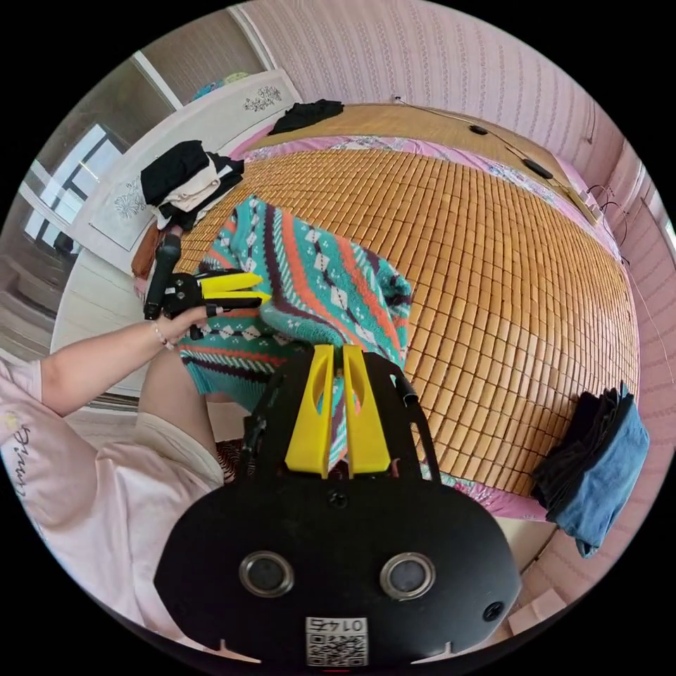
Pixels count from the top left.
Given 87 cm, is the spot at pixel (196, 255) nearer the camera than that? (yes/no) yes
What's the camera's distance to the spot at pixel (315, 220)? Along the camera's viewing axis, the spot at pixel (315, 220) is 47.0 cm out.
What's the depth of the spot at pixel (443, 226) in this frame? The range from the camera to the spot at pixel (443, 226) is 38.3 cm.
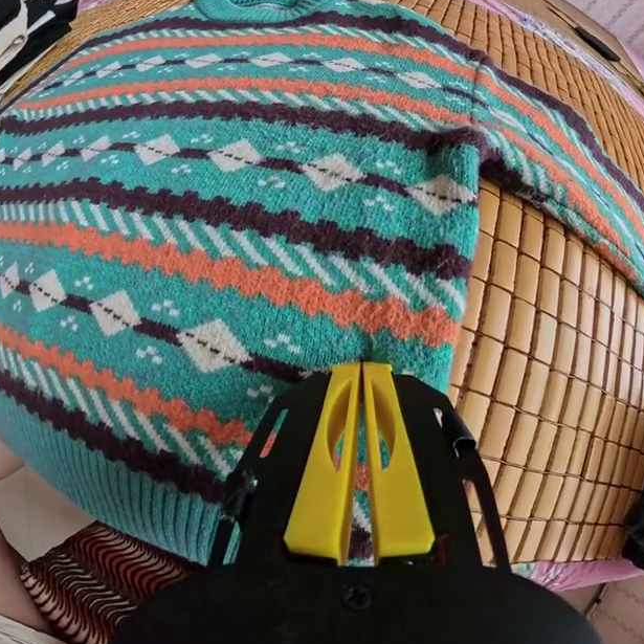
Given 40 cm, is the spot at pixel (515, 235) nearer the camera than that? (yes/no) yes
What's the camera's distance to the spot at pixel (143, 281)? Along the camera's viewing axis, the spot at pixel (143, 281) is 18.6 cm out.
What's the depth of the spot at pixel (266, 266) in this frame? The range from the camera to the spot at pixel (266, 266) is 18.4 cm.
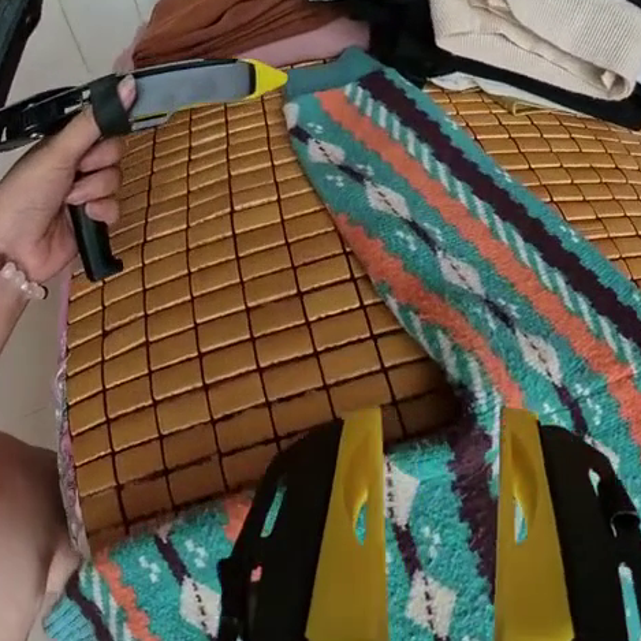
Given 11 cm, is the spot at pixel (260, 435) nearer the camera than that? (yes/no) no
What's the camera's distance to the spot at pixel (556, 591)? Along the camera's viewing axis, the spot at pixel (556, 591) is 4.7 cm out.
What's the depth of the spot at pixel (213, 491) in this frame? The range from the camera to the spot at pixel (213, 491) is 25.1 cm.
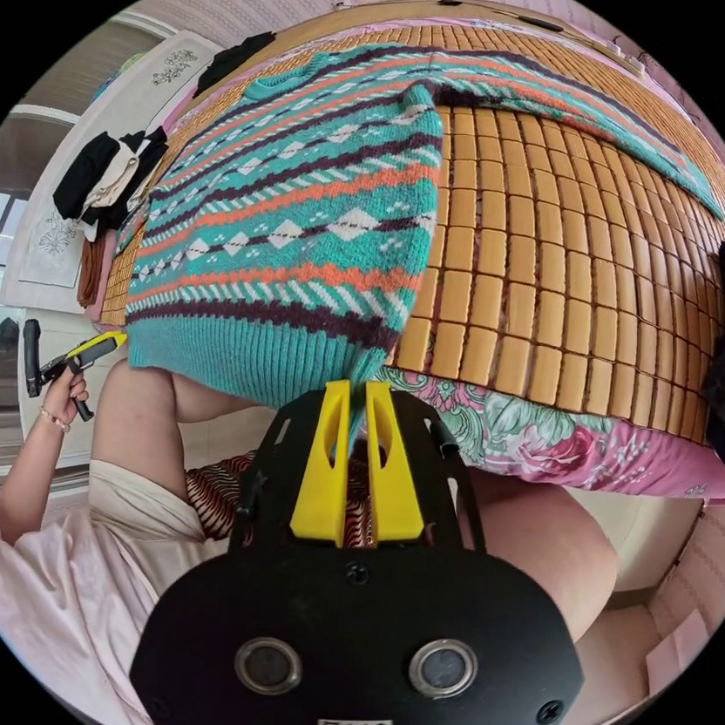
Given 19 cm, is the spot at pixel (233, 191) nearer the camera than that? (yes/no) no
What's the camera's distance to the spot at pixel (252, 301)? Along the camera's viewing axis, the spot at pixel (252, 301) is 22.2 cm out.
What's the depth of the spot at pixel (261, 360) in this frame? The range from the camera to the spot at pixel (261, 360) is 22.1 cm.
